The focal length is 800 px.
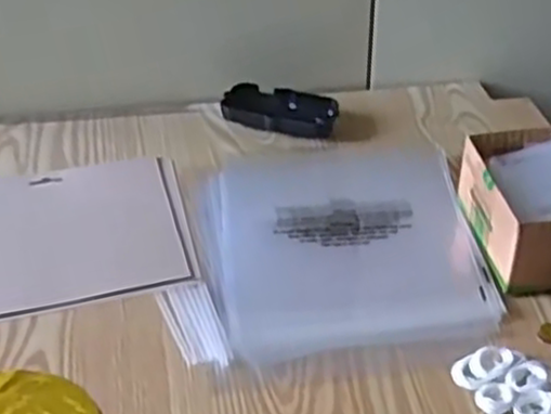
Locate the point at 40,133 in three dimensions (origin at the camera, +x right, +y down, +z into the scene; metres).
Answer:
(-0.224, -0.069, 0.801)

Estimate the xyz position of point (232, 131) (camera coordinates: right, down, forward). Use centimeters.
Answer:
(-4.1, -7.3, 79.4)

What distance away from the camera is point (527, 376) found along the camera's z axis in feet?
1.758

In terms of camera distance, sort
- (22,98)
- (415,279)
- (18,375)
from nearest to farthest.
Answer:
(18,375) → (415,279) → (22,98)

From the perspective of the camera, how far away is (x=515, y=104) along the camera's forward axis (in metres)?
0.845

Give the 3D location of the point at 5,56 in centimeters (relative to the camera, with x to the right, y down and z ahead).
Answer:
(-25.3, -14.1, 79.6)

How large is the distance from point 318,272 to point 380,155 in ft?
0.555

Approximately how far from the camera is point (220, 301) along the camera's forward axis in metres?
0.610

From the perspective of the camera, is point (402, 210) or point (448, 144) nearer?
point (402, 210)

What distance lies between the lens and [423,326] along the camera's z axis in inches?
23.05

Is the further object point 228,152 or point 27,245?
point 228,152

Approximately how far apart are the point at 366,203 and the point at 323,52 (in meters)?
0.194

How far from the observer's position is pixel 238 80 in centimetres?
81.8

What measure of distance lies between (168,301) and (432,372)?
0.204 metres

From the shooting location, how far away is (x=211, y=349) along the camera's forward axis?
57.3 cm

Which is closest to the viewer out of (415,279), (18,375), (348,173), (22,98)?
(18,375)

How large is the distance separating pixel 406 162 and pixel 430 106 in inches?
4.94

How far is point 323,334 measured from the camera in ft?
1.926

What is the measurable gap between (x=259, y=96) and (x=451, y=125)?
0.641 ft

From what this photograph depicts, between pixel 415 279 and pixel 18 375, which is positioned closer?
pixel 18 375

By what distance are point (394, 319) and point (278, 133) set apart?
264 mm

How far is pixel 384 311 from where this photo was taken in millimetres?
603

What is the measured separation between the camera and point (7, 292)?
626 mm
